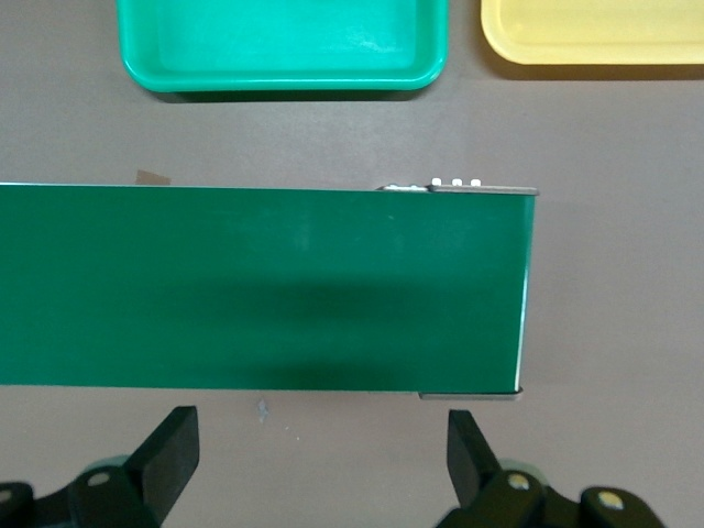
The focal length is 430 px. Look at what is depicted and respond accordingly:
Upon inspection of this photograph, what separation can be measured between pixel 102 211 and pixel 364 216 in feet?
0.604

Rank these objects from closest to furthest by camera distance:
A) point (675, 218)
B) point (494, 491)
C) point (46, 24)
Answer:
point (494, 491) → point (46, 24) → point (675, 218)

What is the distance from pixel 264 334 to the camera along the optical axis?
31.1cm

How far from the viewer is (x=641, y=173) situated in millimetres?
367

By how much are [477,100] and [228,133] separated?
213 millimetres

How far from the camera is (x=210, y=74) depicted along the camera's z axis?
342mm

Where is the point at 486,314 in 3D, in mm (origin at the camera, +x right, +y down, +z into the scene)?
(98, 36, 315)

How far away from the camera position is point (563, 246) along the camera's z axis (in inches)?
14.81

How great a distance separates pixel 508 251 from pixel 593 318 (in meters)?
0.144

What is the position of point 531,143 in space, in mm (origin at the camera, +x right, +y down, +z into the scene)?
(152, -105, 363)

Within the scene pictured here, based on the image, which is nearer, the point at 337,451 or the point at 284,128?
the point at 284,128

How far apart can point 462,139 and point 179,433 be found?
1.034 feet

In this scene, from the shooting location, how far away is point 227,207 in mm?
298

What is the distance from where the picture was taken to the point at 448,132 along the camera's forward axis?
36.1cm

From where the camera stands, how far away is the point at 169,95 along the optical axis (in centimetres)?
35.4

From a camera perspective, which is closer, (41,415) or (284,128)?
(284,128)

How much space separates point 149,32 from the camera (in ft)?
1.108
